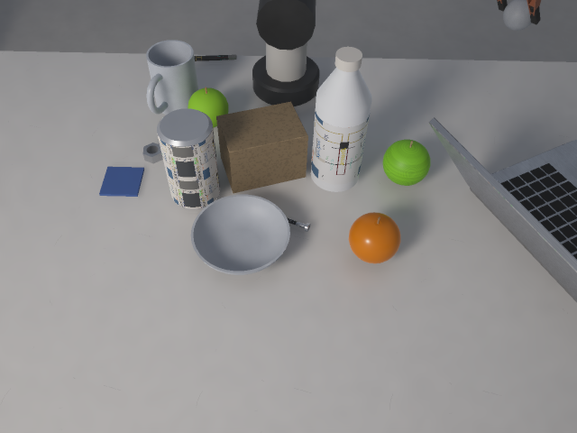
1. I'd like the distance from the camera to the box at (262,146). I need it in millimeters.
692
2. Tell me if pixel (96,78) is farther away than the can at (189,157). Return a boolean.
true
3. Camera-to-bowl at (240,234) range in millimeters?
696
